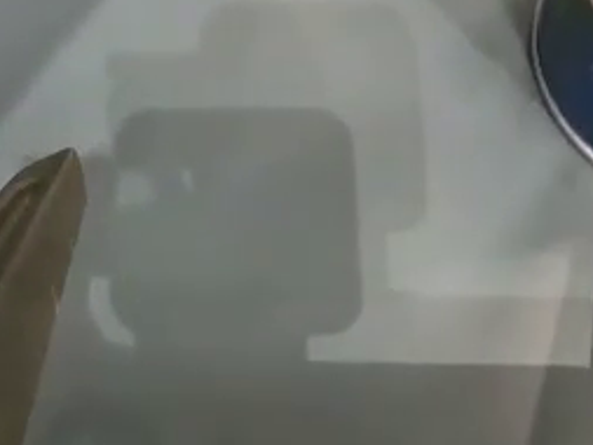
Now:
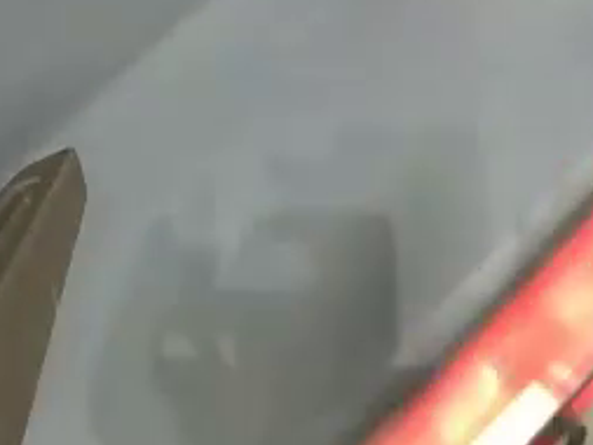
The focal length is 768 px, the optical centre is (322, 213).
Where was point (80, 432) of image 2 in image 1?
out of view
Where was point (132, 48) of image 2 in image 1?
out of view
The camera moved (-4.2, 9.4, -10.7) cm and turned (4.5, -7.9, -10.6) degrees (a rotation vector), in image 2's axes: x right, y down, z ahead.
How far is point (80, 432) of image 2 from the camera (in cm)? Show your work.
In image 1: out of view, so can't triangulate
Estimated depth ≈ 22.5 cm
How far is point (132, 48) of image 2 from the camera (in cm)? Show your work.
In image 1: out of view, so can't triangulate
Estimated depth ≈ 28.0 cm
